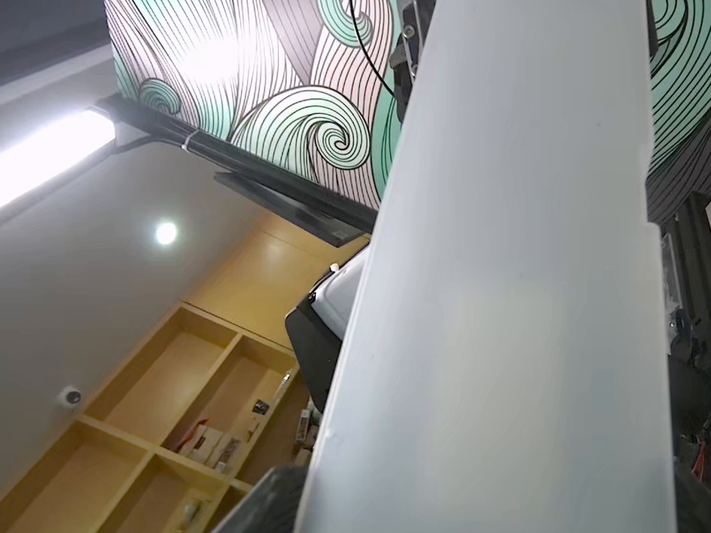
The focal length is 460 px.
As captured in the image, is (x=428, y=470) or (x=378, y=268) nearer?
(x=428, y=470)

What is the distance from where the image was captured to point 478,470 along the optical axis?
8.7cm

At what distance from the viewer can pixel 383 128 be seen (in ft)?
2.306

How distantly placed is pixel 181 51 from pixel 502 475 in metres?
0.842

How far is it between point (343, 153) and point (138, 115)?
1.217ft

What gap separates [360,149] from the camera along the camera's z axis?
0.748 meters

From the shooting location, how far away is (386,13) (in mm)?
595

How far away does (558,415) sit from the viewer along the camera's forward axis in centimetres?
8.4

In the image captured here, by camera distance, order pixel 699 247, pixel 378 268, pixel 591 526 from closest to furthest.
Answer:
pixel 591 526, pixel 378 268, pixel 699 247

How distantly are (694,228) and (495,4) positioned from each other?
56.0 cm

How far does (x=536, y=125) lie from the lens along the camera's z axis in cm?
11.3

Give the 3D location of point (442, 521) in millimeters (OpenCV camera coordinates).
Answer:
(17, 43, 87)

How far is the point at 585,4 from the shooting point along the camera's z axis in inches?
4.94

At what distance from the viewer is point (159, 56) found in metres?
0.817

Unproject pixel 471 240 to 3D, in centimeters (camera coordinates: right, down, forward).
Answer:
(2.8, -0.6, 10.5)

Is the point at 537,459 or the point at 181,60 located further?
the point at 181,60

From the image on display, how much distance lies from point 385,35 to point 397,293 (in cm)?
58.8

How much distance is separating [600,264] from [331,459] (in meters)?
0.067

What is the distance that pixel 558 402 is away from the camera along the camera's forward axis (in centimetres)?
8.5

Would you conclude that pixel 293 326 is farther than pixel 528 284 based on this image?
Yes

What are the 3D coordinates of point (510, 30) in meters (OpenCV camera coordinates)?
(0.047, -0.068, 0.130)

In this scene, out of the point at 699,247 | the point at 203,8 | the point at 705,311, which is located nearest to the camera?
the point at 705,311

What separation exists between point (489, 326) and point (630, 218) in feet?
0.133
